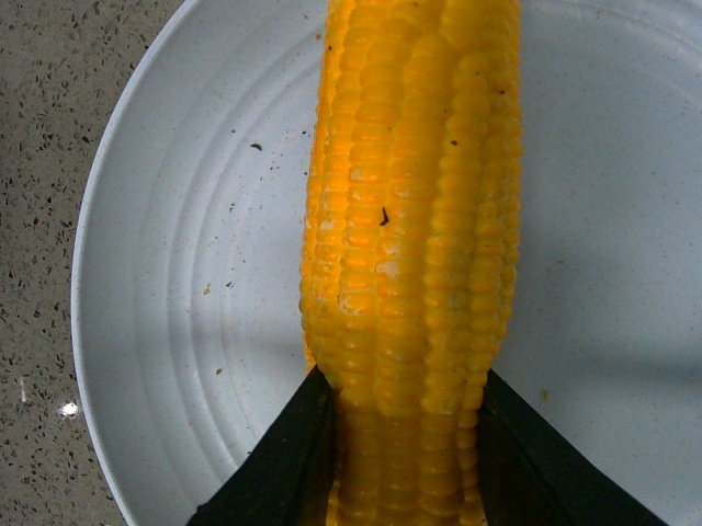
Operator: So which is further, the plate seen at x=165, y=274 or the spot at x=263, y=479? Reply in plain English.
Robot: Between the plate seen at x=165, y=274 and the spot at x=263, y=479, the greater distance from the camera belongs to the plate seen at x=165, y=274.
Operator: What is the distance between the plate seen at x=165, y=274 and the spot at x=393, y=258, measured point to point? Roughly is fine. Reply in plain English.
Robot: The real-world distance between the plate seen at x=165, y=274 and the spot at x=393, y=258 is approximately 81 millimetres.
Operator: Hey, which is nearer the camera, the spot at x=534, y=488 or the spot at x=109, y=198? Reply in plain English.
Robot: Looking at the spot at x=534, y=488 and the spot at x=109, y=198, the camera sits closer to the spot at x=534, y=488.
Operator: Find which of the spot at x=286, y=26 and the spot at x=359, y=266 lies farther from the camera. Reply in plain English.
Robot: Comparing the spot at x=359, y=266 and the spot at x=286, y=26, the more distant object is the spot at x=286, y=26.
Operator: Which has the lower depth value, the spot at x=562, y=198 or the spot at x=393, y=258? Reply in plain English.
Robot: Looking at the spot at x=562, y=198 and the spot at x=393, y=258, the camera sits closer to the spot at x=393, y=258.
